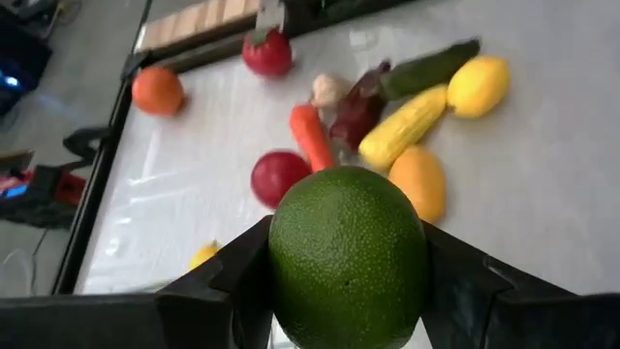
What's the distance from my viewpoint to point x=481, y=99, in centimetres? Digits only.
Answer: 30.1
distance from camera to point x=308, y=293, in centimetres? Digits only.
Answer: 7.4
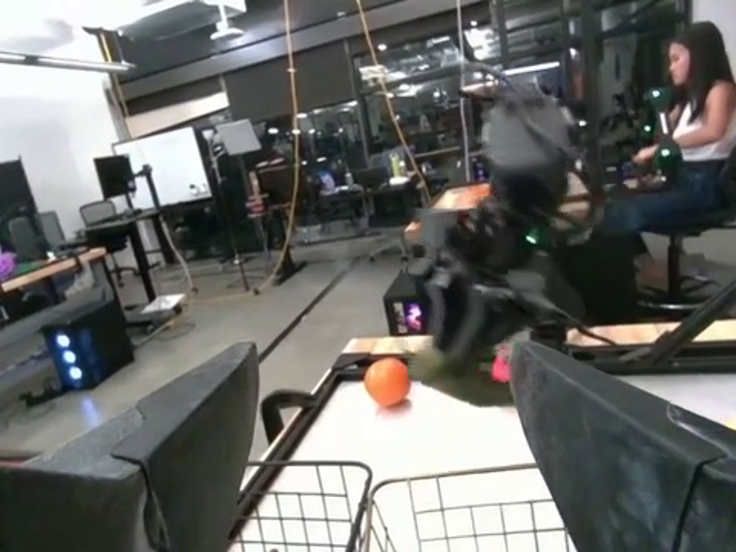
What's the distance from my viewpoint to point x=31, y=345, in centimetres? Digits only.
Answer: 307.0
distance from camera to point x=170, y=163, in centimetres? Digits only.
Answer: 472.8
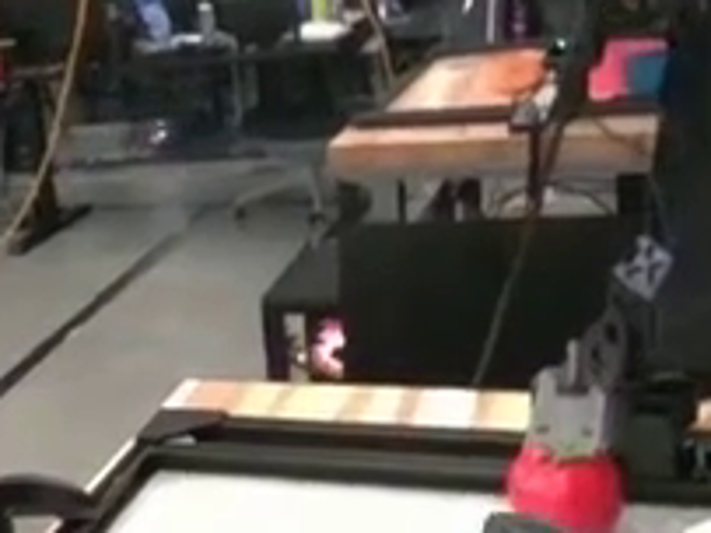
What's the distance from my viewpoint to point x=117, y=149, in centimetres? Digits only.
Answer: 480.7
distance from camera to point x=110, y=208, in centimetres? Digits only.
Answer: 503.4
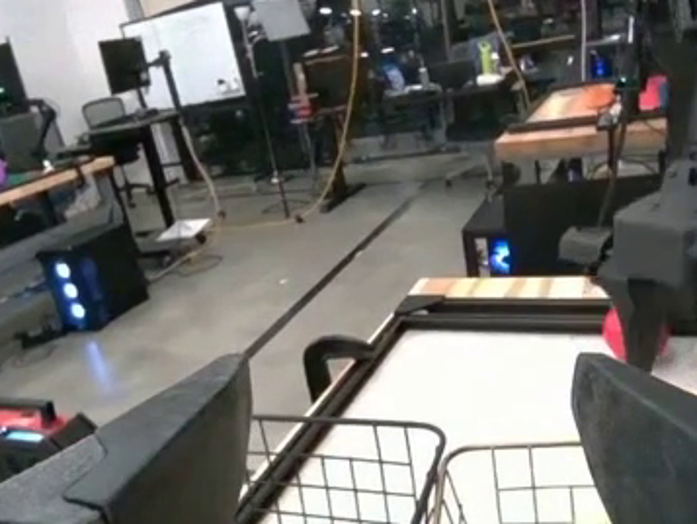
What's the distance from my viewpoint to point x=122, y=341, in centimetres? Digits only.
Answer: 317.4
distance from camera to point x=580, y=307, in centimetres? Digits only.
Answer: 85.2
